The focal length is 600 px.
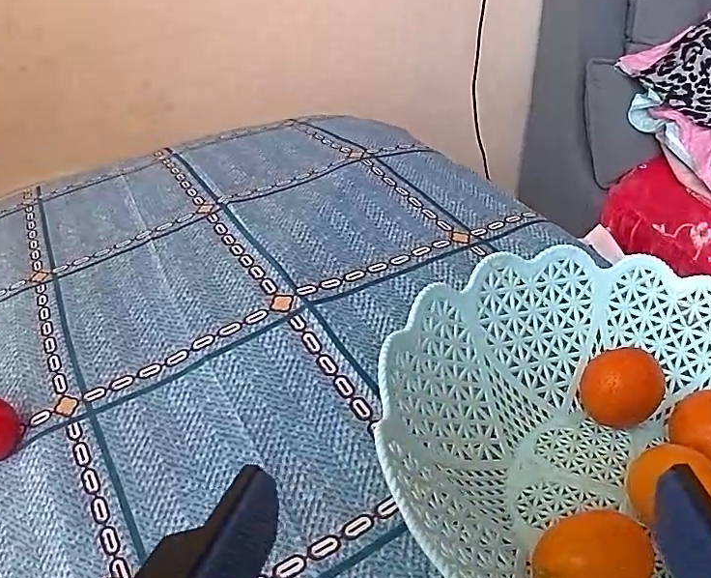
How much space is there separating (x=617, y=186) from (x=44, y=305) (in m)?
1.35

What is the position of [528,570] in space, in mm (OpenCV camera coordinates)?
(58, 99, 185)

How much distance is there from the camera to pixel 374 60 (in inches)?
49.54

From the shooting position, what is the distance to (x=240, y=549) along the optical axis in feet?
0.29

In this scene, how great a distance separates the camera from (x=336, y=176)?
1.411ft

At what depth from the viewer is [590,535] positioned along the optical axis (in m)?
0.17

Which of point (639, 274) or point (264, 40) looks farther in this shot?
point (264, 40)

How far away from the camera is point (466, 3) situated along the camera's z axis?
1276 millimetres

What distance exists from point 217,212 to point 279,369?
16.1 centimetres

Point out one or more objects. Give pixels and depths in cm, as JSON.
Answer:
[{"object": "blue patterned tablecloth", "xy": [179, 315], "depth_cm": 31.8}]

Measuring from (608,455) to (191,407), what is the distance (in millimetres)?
190

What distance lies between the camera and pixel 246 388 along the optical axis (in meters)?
0.28

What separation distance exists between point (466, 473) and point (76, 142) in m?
1.07

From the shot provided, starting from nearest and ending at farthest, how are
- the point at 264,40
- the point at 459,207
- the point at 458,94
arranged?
the point at 459,207
the point at 264,40
the point at 458,94

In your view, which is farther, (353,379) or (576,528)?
(353,379)

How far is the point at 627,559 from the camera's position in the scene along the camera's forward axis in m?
0.16

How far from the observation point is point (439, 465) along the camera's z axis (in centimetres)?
20.2

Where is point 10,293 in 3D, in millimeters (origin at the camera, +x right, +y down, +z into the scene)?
(-228, 0, 343)
